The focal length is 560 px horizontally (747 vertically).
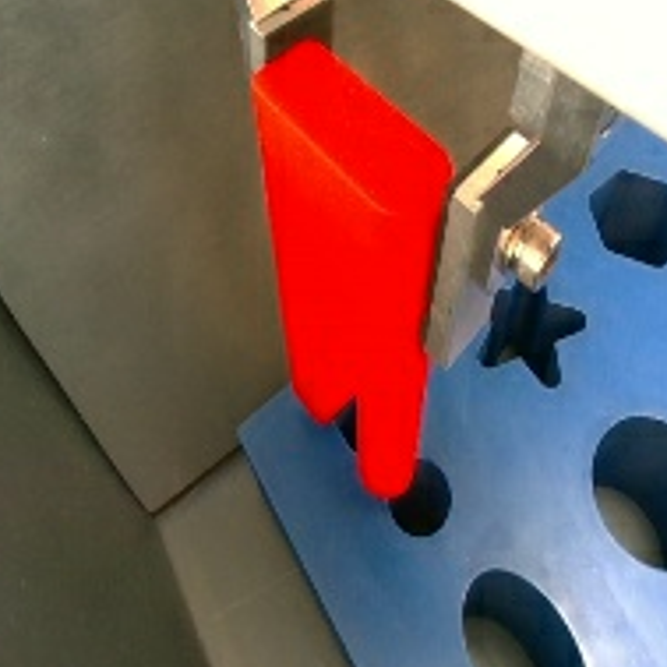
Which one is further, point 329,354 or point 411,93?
point 411,93

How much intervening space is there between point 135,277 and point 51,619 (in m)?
0.111

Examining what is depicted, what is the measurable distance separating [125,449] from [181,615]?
0.059 metres

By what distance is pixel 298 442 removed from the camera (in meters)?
0.210

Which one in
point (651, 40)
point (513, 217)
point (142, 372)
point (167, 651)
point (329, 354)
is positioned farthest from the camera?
point (142, 372)

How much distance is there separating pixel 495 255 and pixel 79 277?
0.181m

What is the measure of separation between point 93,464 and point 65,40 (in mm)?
129

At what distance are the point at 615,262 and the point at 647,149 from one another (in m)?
0.057

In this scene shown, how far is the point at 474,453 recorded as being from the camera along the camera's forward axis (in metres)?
0.202

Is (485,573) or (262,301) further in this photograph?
(262,301)

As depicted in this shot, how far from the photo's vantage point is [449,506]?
199 millimetres

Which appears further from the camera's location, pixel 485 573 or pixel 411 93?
pixel 411 93

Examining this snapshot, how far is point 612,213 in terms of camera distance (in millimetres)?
269

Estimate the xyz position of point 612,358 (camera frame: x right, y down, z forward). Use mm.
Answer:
(108, 7, 214)

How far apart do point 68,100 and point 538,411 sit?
20.5 centimetres

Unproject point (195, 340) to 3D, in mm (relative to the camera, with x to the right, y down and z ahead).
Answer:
(-62, 2, 248)

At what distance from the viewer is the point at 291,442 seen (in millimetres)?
210

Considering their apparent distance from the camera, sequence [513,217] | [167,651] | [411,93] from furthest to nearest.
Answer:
1. [411,93]
2. [167,651]
3. [513,217]

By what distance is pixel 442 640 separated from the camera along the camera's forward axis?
175 mm

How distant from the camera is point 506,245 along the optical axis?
111mm

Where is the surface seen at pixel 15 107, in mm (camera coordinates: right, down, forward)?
(-124, -66, 216)

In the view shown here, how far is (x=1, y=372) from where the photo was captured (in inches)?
8.02

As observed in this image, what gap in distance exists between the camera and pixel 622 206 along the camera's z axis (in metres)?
0.266
